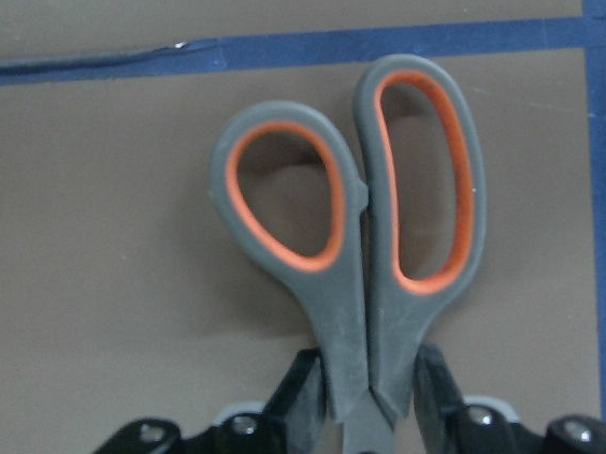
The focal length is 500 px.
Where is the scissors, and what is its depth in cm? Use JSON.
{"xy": [369, 336], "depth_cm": 14.6}
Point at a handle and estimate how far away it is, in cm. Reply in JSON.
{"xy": [404, 308], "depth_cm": 14.5}
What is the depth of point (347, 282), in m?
0.141
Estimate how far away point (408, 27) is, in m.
0.155
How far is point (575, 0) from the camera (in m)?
0.161
